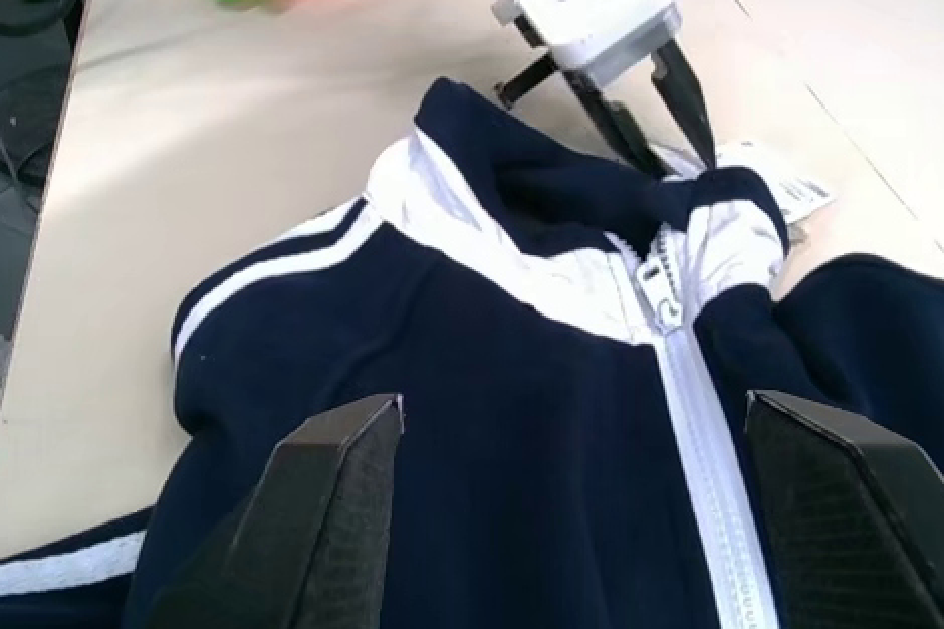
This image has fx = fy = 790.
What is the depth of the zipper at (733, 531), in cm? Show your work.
Real size ≈ 1.4 cm
Endpoints: (703, 540), (756, 526)
Apparent size = √((756 − 703)² + (540 − 526)²) = 55 px
Depth = focal length × real size / apparent size = 790 × 1.4 / 55 = 20.1 cm
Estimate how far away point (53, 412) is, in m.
0.235
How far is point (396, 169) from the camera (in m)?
0.274
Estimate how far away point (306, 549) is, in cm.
6.6
